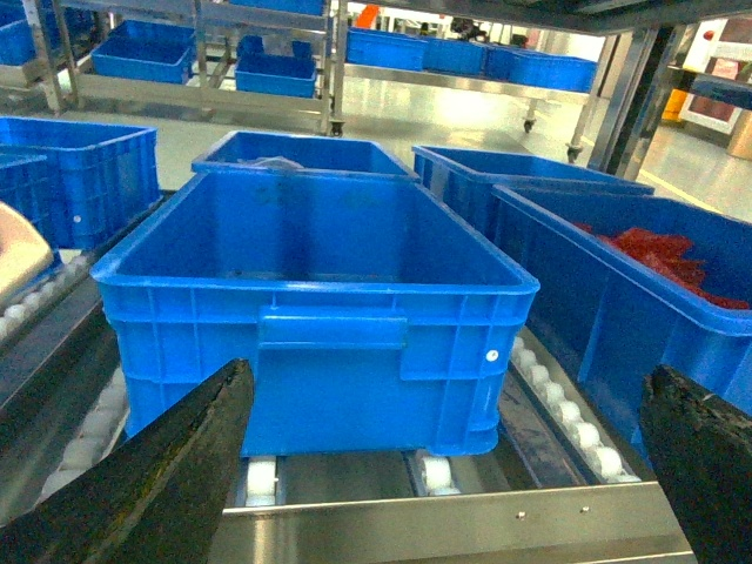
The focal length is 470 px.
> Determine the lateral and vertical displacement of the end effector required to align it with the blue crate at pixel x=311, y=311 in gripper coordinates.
Move 6.2 cm left and 10.3 cm down.
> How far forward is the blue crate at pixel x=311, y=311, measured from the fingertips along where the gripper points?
19.4 cm along the approach axis.
